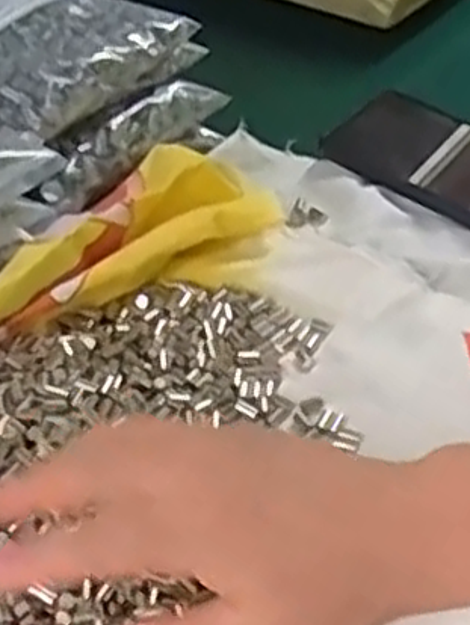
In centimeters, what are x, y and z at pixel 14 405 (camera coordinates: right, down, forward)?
(-9.7, 4.1, 45.5)

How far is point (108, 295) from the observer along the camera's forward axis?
0.526 metres

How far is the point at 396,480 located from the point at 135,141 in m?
0.298

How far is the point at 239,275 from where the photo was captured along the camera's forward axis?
1.789 ft

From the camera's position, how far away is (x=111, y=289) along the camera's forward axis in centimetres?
52.4

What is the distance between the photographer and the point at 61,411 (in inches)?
17.83

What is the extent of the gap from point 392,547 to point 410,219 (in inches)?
11.83

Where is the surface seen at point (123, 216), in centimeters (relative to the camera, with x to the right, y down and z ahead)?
(-5.6, -4.9, 52.4)

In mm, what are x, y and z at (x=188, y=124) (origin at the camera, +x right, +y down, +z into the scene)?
(-27, -109, 597)

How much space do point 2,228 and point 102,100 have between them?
99mm

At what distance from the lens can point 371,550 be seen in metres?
0.309

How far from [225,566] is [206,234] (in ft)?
0.830

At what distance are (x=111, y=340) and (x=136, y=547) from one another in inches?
7.54

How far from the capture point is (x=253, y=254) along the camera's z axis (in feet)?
1.821

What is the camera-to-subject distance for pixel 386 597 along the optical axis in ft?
1.026

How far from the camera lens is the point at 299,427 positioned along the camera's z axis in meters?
0.464

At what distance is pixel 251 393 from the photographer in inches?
18.79
